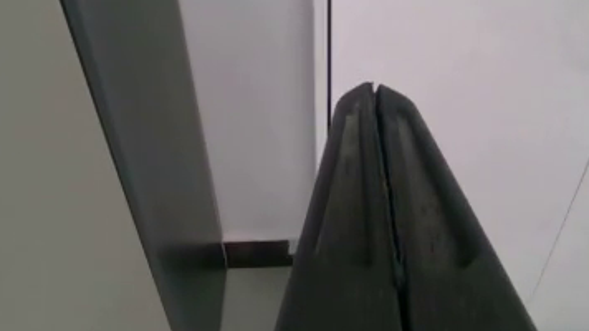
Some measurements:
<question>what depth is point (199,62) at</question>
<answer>0.727 m</answer>
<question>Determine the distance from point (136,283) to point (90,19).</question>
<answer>0.324 m</answer>
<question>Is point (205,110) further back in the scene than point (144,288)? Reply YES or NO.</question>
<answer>YES</answer>
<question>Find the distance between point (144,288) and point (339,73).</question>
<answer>0.357 m</answer>
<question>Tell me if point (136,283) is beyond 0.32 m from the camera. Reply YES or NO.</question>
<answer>YES</answer>
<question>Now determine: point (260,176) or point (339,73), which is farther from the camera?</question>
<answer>Point (260,176)</answer>
